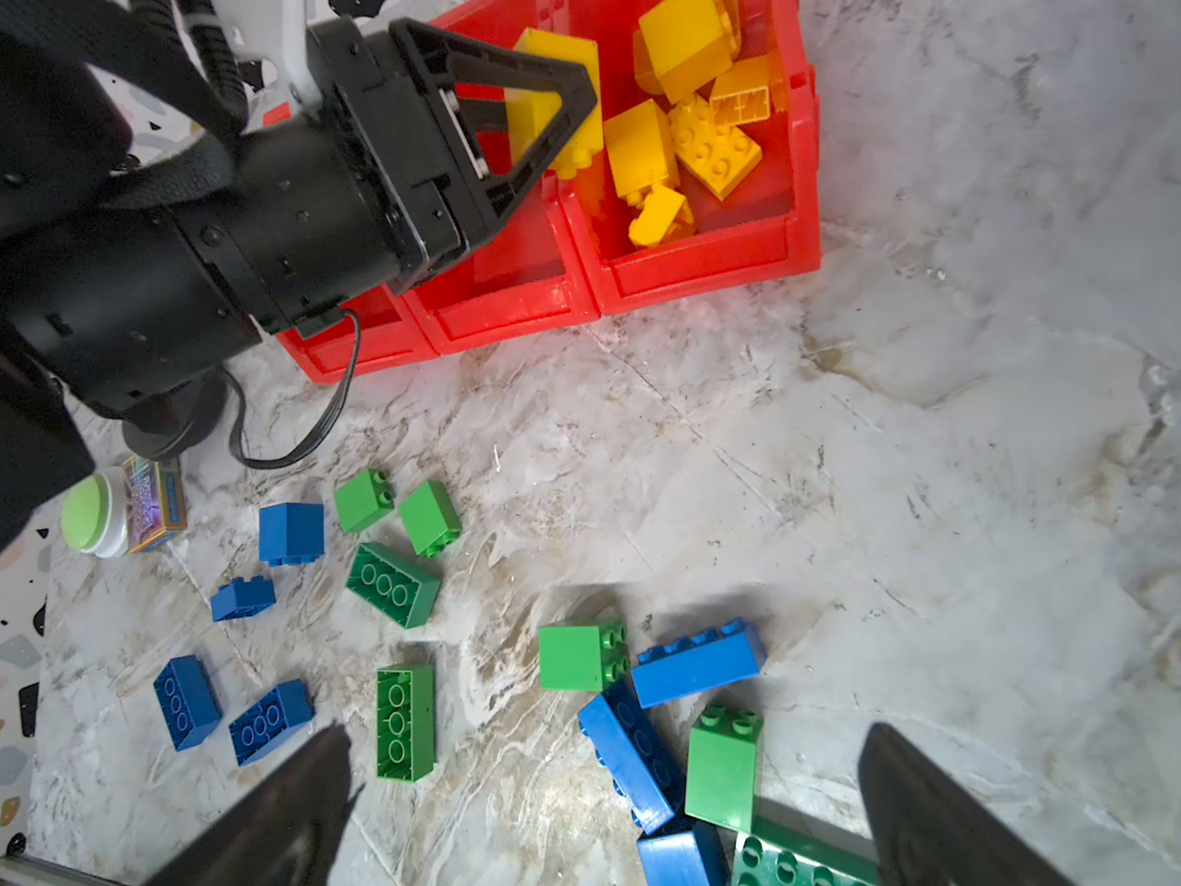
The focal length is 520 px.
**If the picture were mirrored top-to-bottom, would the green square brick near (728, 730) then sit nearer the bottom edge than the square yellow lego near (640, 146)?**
no

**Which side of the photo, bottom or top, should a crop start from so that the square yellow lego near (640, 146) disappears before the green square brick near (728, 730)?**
top

